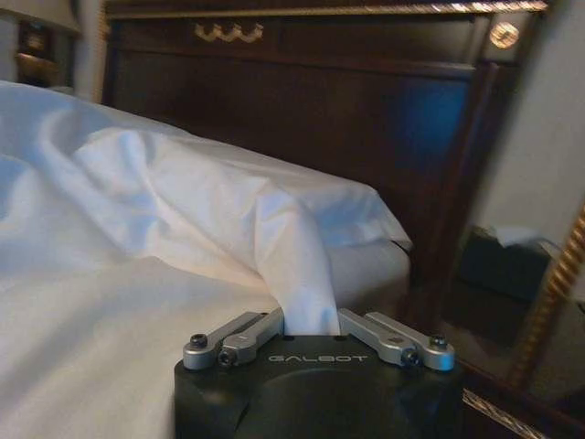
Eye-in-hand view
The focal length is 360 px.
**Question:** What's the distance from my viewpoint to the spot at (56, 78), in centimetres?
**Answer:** 209.6 cm

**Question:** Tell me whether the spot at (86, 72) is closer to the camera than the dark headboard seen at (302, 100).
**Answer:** no

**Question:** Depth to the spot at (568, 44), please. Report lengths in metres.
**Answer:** 0.718 m

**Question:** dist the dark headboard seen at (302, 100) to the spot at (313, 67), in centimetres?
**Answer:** 9.8 cm

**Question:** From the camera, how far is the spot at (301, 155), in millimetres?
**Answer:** 1102 mm

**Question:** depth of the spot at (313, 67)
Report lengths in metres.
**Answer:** 1.050 m

